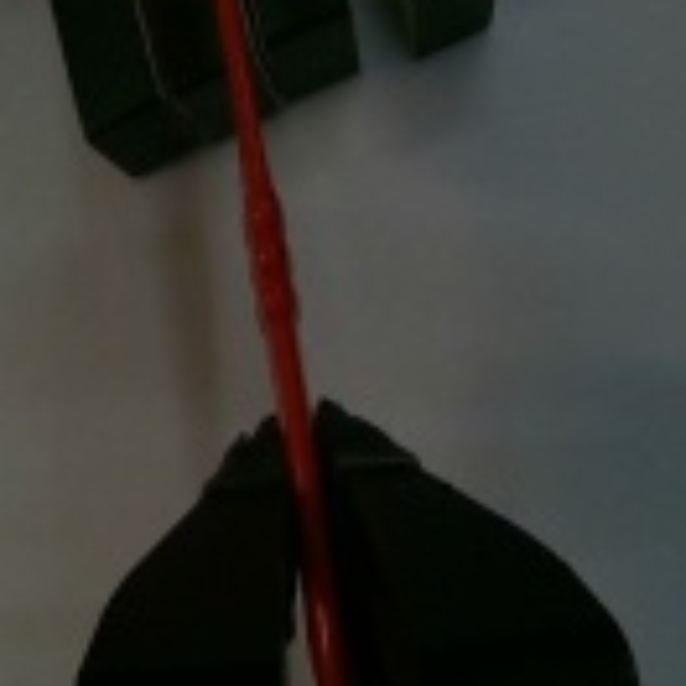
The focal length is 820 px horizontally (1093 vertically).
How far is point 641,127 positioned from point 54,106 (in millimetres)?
161

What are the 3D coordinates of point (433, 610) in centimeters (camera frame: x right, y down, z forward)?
(0.9, 2.0, 8.1)

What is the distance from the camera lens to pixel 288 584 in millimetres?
87

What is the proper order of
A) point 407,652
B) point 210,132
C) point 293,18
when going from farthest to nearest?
point 210,132, point 293,18, point 407,652

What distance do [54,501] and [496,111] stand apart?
0.145m

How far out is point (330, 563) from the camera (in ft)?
0.353

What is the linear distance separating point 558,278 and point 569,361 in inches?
0.63

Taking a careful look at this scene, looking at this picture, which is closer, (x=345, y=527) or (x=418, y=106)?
(x=345, y=527)

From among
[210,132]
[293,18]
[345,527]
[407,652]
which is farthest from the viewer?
[210,132]

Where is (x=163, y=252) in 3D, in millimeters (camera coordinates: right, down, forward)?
(-50, -19, 224)

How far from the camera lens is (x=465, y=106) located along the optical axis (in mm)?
217

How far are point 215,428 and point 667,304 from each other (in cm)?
11.9

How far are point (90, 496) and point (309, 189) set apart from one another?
0.288ft

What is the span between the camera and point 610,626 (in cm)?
7.8

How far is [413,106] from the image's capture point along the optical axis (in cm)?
21.9

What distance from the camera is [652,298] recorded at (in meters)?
0.210

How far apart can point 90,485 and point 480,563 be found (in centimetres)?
16.0

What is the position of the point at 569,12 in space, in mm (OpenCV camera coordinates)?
(59, -64, 216)

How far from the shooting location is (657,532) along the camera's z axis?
206 millimetres

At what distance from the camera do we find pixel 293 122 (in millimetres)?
221

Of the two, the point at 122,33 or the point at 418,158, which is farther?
the point at 418,158

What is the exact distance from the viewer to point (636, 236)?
8.31 inches

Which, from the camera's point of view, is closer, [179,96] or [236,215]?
[179,96]
